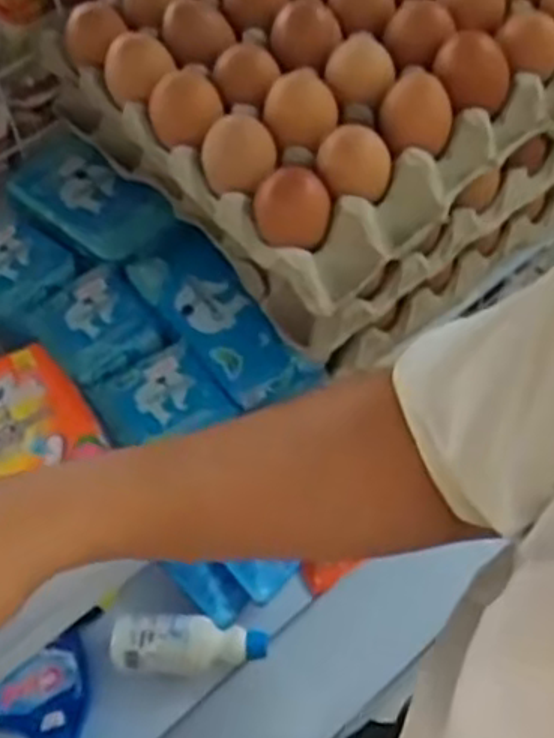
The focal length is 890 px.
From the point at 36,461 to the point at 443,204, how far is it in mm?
273

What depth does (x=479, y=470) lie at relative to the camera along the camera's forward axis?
13.59 inches

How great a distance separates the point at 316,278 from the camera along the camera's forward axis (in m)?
0.487

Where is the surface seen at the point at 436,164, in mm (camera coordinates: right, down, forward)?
(93, -120, 517)

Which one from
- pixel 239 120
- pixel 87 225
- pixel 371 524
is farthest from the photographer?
pixel 87 225

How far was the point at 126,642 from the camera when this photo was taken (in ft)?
2.832

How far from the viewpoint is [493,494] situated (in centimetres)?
34.7

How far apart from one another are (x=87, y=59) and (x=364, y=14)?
0.181 m

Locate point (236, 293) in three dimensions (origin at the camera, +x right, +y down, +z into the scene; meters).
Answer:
(-0.026, -0.049, 0.572)

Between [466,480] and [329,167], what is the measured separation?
0.218 meters

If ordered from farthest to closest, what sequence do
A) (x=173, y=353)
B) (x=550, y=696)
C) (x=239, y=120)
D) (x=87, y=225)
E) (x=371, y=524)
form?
(x=87, y=225) → (x=173, y=353) → (x=239, y=120) → (x=371, y=524) → (x=550, y=696)

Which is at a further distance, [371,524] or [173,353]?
[173,353]

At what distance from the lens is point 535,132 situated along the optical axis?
544 millimetres

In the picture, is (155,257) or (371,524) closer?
(371,524)

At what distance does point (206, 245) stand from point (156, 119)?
0.092 meters

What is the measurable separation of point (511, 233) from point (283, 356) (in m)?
0.201

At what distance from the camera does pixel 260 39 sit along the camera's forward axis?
56.8 centimetres

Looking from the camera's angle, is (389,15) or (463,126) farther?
(389,15)

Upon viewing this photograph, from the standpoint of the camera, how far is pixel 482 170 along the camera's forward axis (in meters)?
0.522

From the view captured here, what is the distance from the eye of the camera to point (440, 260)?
0.551 m

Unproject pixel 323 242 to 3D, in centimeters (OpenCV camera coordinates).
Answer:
(2.7, -7.2, 50.4)

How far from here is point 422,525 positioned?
0.420m

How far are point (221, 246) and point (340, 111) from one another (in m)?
0.116
